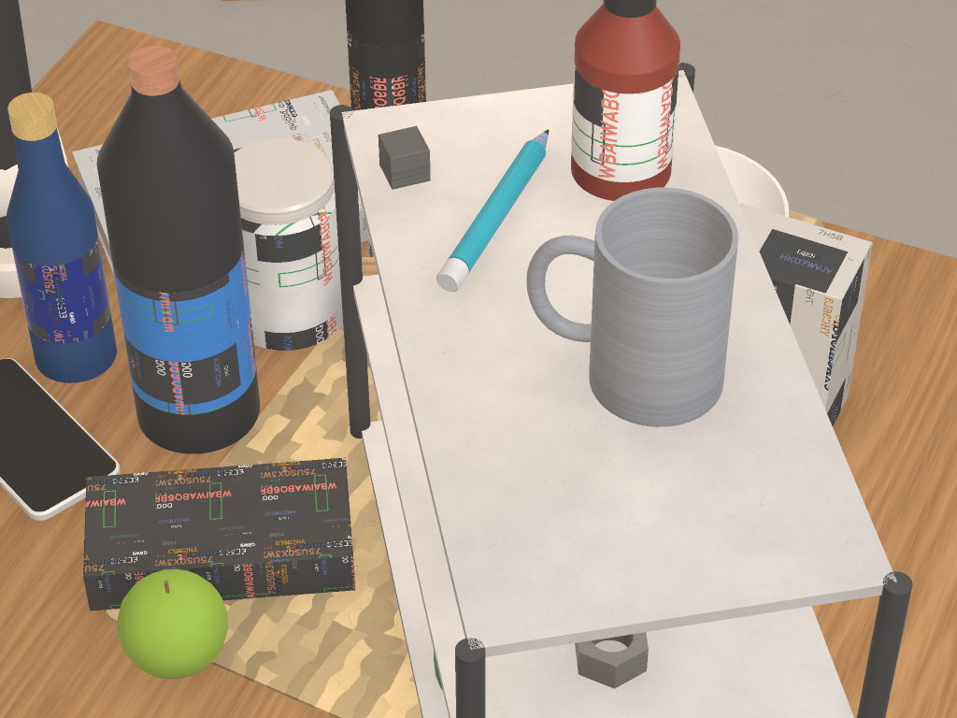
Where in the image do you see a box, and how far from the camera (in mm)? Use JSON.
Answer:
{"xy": [221, 529], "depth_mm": 1494}

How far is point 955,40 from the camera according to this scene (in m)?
3.451

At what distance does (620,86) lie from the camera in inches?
50.53

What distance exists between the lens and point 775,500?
117.6cm

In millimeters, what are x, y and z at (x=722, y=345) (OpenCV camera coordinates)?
(129, -7, 1197)

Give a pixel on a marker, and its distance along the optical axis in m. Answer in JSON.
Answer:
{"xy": [492, 214], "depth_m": 1.315}

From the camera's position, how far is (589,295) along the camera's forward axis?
1286 millimetres

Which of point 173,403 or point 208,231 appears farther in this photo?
point 173,403

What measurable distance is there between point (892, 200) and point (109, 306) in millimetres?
1778

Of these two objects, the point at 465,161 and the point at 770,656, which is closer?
the point at 770,656

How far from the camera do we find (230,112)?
1866 millimetres

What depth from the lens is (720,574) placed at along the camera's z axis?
1.141 metres

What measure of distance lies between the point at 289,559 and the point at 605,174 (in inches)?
13.45

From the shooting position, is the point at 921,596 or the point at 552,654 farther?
the point at 921,596

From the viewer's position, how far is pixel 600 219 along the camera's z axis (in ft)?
3.850

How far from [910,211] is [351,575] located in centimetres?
184.8

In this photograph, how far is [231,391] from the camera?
1.565 meters

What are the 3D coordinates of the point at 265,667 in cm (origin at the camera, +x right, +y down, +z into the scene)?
(-13.7, 19.8, 146.0)

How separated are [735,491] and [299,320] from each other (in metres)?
0.535
